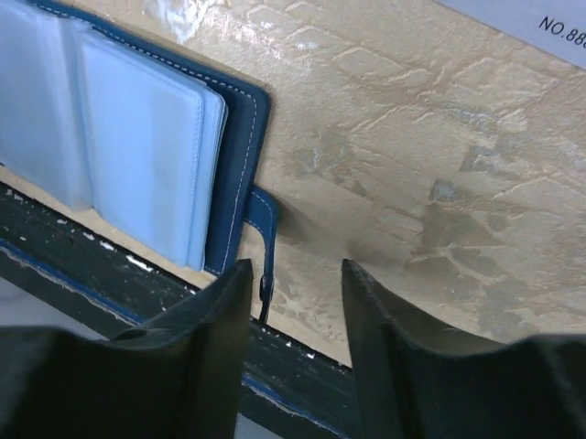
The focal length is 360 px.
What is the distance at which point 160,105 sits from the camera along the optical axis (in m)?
0.131

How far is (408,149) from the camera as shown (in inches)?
4.72

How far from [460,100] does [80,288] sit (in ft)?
0.876

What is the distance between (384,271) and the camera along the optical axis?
153 millimetres

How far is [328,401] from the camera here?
22.4cm

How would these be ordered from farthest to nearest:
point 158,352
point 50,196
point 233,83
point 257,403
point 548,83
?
1. point 257,403
2. point 50,196
3. point 233,83
4. point 548,83
5. point 158,352

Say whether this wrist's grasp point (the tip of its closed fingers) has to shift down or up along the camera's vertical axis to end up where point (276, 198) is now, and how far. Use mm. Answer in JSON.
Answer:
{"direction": "up", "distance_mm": 29}

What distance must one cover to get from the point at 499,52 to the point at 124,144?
0.139 metres

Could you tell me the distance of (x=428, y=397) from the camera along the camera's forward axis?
0.179 ft

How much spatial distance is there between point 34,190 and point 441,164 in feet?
0.756

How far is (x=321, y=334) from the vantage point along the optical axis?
194mm

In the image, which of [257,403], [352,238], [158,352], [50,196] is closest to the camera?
[158,352]

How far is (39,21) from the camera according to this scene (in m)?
0.133

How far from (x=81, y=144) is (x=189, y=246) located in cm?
6.7

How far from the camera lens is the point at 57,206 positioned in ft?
0.713

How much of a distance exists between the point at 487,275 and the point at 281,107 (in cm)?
10.0

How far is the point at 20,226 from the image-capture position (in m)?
0.243

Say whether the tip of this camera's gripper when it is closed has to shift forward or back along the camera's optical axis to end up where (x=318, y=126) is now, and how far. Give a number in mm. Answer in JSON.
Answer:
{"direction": "back", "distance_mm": 22}

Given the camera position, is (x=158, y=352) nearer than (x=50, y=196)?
Yes

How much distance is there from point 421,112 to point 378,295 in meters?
0.058

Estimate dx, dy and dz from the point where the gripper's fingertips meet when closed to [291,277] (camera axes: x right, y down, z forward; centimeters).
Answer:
(-0.3, 0.8, 2.7)

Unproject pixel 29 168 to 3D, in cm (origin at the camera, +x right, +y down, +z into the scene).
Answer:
(-14.3, -3.0, 18.8)

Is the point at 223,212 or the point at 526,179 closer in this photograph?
the point at 526,179

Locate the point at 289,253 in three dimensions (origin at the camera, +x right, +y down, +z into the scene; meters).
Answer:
(-0.005, 0.013, 0.168)

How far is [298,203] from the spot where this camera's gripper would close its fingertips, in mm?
27

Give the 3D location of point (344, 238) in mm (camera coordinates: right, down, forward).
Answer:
(19, 6, 151)

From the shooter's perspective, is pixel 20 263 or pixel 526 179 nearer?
pixel 526 179
